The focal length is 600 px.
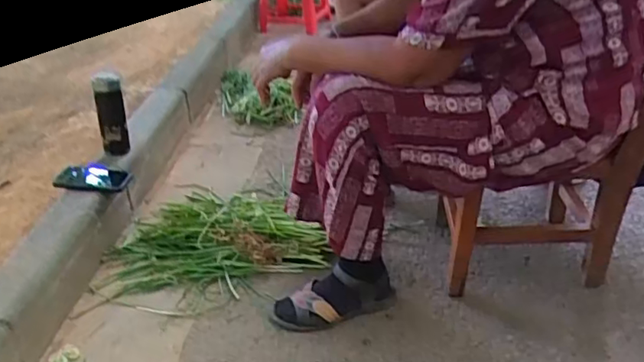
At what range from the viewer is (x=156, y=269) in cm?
130.1

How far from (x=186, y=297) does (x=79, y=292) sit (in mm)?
229

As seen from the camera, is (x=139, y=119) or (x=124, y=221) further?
(x=139, y=119)

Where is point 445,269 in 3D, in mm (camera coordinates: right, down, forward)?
(259, 185, 1254)

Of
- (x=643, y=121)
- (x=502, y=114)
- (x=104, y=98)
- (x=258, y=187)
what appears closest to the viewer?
(x=502, y=114)

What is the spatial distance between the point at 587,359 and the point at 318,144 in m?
0.591

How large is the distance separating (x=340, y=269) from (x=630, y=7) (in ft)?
2.118

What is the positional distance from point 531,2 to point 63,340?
1015 millimetres

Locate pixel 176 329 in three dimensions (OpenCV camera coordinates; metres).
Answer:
(-0.276, 0.282, 1.136)

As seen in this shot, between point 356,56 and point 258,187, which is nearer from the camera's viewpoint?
point 356,56

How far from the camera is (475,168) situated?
0.955 meters

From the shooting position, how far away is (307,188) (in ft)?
3.453

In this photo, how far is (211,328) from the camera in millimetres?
1143

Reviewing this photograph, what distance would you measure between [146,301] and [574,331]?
2.701ft

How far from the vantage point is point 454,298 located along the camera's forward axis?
3.901 ft

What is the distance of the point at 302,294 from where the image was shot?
1.151 m

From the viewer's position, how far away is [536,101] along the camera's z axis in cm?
93.6

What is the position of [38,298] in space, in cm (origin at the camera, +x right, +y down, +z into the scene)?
(-51.4, 21.4, 108.6)

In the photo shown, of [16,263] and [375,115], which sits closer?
[375,115]

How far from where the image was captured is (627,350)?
1.042 meters

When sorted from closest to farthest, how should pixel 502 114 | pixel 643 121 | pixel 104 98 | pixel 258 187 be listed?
1. pixel 502 114
2. pixel 643 121
3. pixel 104 98
4. pixel 258 187

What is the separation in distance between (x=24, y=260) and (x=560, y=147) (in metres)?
0.963

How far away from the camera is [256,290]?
124.3cm
